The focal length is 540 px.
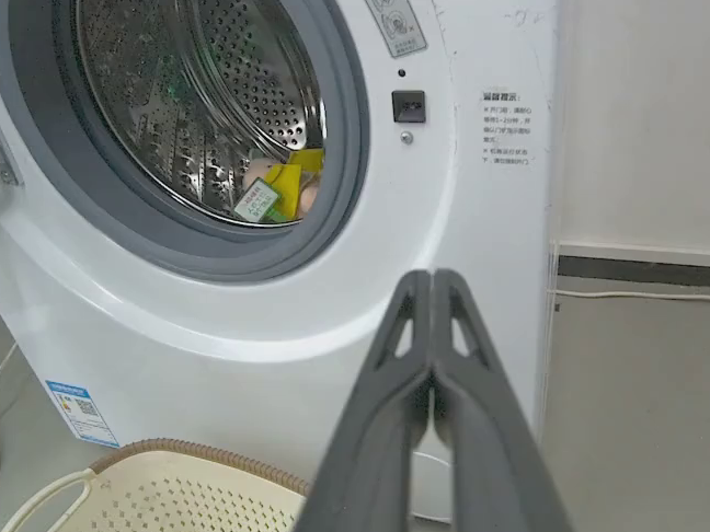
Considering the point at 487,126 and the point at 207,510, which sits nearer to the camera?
the point at 487,126

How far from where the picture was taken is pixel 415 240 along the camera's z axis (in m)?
0.411

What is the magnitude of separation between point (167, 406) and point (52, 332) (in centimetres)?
15.3

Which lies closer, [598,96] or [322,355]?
[322,355]

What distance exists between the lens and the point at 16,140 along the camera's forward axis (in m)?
0.521

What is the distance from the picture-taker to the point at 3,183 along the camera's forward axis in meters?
0.553

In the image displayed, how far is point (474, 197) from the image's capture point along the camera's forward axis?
35.3 centimetres

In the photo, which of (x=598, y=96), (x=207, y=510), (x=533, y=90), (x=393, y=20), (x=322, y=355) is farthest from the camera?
(x=598, y=96)

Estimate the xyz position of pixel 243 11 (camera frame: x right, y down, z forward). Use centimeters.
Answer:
(-14.2, -32.9, 70.0)

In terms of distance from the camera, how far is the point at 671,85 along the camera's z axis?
726 millimetres

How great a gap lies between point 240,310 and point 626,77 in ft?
2.097

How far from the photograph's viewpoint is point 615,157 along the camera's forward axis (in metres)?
0.811

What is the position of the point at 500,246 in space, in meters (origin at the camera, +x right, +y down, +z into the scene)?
(0.101, -0.014, 0.366)

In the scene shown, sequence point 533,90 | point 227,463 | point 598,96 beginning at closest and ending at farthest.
point 533,90 → point 227,463 → point 598,96

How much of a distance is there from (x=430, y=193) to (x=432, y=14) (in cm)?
12.0

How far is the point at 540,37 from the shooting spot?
0.940ft

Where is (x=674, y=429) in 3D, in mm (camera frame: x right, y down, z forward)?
(413, 213, 652)

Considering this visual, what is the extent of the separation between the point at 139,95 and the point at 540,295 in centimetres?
48.3

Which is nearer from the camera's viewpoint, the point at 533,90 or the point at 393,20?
the point at 533,90

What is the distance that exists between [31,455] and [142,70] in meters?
0.568

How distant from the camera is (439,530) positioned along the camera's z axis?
589mm

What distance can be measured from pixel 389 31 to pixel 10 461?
81.1 cm

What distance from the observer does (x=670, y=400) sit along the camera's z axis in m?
0.690
